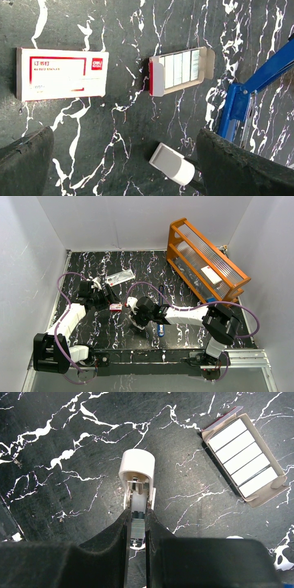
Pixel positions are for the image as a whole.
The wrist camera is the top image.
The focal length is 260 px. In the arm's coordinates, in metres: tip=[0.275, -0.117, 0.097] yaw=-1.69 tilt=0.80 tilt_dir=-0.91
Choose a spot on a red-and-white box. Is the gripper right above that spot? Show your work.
Red-and-white box: pixel (63, 73)
Going straight down, the gripper lands at: (73, 100)
Error right in the picture ≈ -0.007 m
Error up in the picture ≈ 0.023 m
Picture right, in the arm's axes = (cos(yaw), sin(yaw)) = (cos(-1.69), sin(-1.69)) = (-0.119, -0.993)
Picture up, in the arm's axes = (-sin(yaw), cos(yaw)) = (0.993, -0.119)
Move = error right × picture right + error up × picture up = -0.007 × (-0.119, -0.993) + 0.023 × (0.993, -0.119) = (0.024, 0.004) m
Target = tip + move = (0.275, -0.117) + (0.024, 0.004) = (0.299, -0.113) m
Length of the move = √(0.024² + 0.004²) = 0.024 m
Lined up (within 0.02 m)? 0.024 ≥ 0.02, so no
